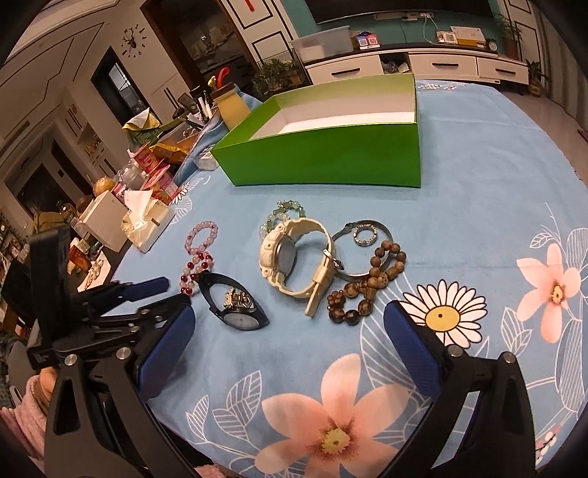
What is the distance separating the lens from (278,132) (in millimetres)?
415

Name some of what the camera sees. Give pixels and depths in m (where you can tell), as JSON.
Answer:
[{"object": "white watch", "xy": [279, 254], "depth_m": 0.181}, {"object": "black watch", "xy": [239, 320], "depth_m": 0.176}, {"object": "open green box", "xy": [323, 158], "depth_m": 0.230}, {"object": "silver bangle", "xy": [368, 228]}]

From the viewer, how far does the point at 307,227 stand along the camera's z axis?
189mm

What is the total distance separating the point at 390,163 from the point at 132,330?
263mm

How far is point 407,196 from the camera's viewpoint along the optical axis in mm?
202

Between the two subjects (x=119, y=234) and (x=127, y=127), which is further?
(x=127, y=127)

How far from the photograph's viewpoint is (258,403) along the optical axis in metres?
0.14

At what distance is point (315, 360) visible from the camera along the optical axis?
0.14 m

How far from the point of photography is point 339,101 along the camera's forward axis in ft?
1.13

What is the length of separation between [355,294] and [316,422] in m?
0.10

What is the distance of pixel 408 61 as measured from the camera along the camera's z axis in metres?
1.16

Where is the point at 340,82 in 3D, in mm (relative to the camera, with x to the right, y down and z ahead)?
(85, -265, 310)

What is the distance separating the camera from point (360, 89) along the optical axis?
0.31 meters

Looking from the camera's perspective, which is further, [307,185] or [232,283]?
[307,185]

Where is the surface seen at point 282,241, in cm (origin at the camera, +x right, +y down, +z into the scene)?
(-0.7, 0.2, 18.3)

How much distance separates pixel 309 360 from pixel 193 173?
18.54 inches

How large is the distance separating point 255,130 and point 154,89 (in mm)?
2975

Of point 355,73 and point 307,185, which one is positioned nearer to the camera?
point 307,185
